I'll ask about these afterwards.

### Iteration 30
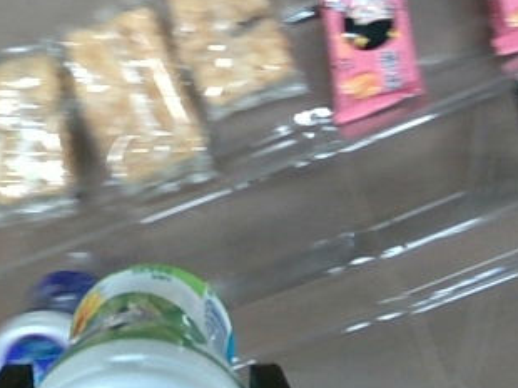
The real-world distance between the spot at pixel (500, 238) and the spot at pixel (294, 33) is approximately 21.9 cm.
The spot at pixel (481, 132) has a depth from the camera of 48.7 cm.
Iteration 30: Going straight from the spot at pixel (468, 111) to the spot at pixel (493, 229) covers 9.3 cm.
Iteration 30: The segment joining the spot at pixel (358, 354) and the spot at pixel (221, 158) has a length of 19.0 cm.

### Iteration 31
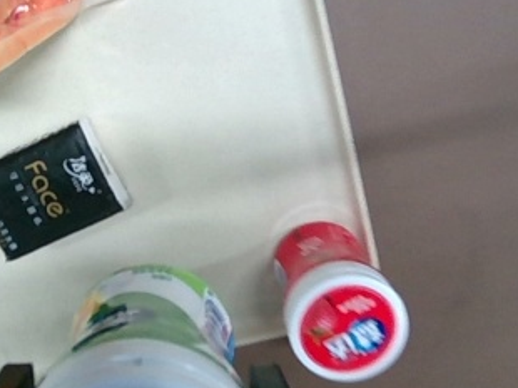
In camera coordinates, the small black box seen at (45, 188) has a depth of 33.2 cm.
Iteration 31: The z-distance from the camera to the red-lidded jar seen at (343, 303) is 30.4 cm.
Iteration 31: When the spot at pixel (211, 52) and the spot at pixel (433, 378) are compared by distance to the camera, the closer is the spot at pixel (211, 52).
